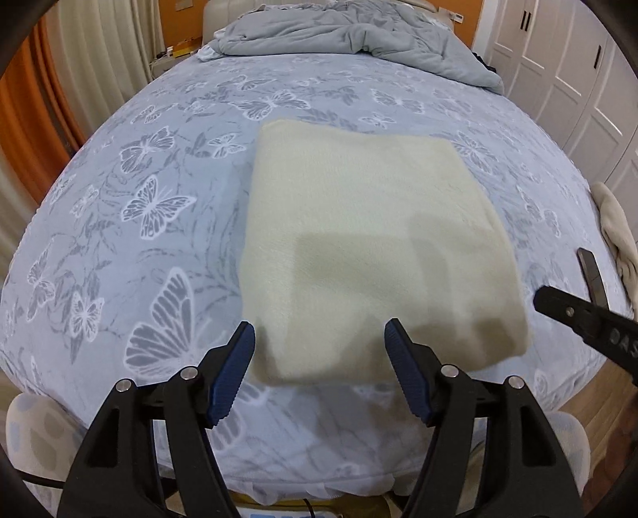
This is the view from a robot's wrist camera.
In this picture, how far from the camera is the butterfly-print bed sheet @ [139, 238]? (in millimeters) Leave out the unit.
234
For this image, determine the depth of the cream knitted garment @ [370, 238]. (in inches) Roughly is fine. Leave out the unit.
6
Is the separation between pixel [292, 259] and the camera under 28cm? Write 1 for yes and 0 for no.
1
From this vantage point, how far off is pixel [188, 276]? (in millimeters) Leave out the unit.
214
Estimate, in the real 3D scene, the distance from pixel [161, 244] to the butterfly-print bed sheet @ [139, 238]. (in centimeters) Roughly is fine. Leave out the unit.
4
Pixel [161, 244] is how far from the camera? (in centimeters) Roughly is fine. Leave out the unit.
23
